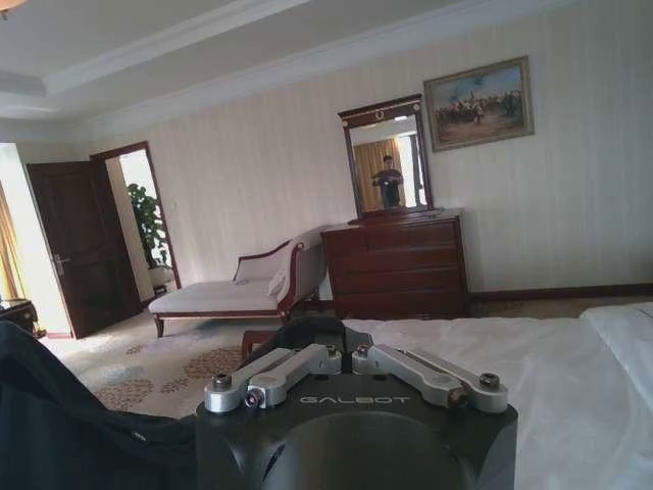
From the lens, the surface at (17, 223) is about 4.34 meters away.
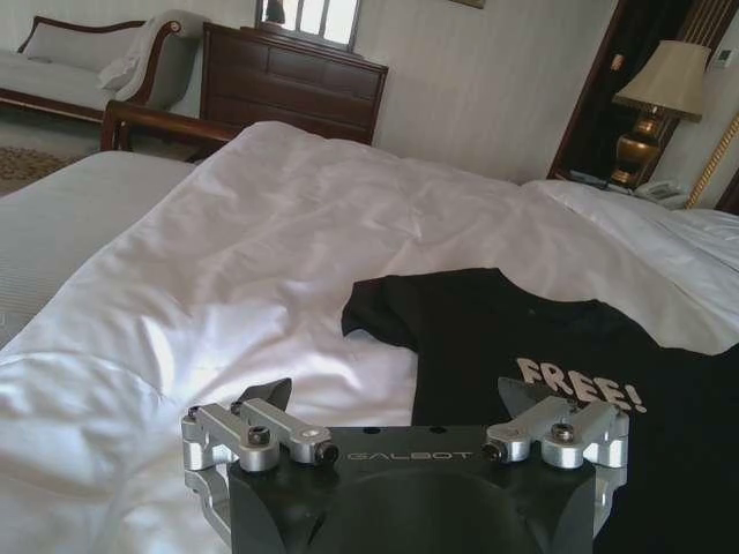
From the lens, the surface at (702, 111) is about 2.27 meters away.
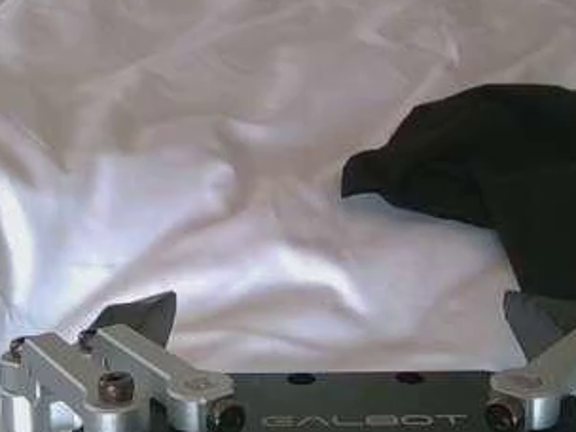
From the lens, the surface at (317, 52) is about 0.77 meters away.
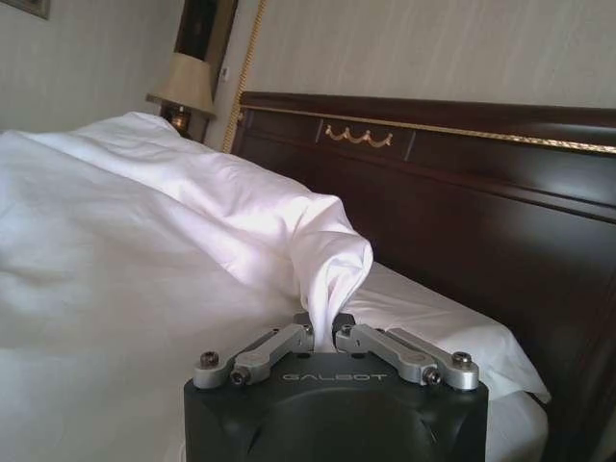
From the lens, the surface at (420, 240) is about 1.10 meters away.
